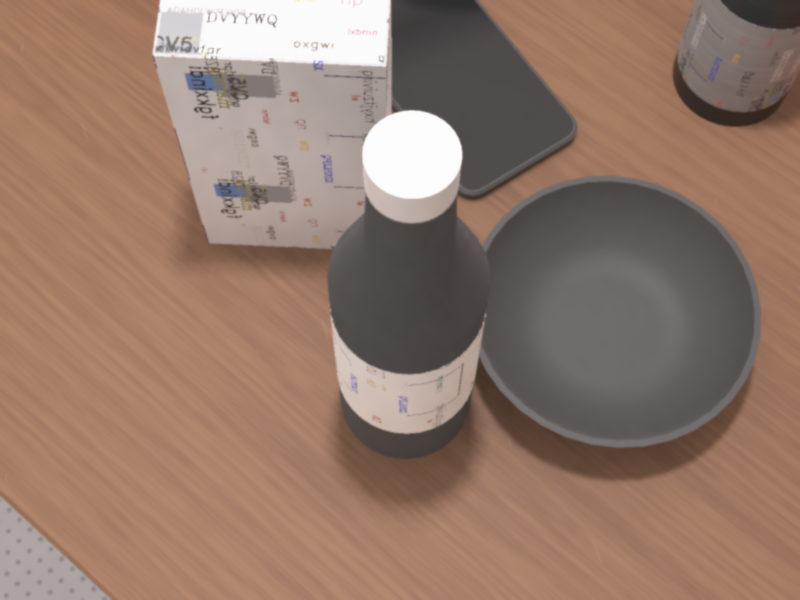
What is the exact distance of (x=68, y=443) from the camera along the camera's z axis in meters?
0.614

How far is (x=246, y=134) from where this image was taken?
0.552 m

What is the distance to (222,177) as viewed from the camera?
0.588m

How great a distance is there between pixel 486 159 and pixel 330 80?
16.7 centimetres

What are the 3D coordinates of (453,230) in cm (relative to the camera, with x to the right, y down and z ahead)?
(1.8, -2.3, 44.6)

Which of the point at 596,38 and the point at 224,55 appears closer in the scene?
the point at 224,55

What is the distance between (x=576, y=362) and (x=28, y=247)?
0.268m

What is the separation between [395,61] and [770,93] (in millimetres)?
185

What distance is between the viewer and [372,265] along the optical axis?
45.9 centimetres

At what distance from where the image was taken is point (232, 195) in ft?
1.980

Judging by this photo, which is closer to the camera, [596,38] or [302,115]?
[302,115]

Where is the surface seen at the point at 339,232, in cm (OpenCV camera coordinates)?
(-2.8, -3.2, 63.4)

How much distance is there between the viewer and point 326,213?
24.23 inches

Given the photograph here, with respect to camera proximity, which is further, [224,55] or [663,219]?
[663,219]

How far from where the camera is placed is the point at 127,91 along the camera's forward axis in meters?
0.685

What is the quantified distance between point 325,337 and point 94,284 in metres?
0.114

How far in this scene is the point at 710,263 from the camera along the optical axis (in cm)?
62.8
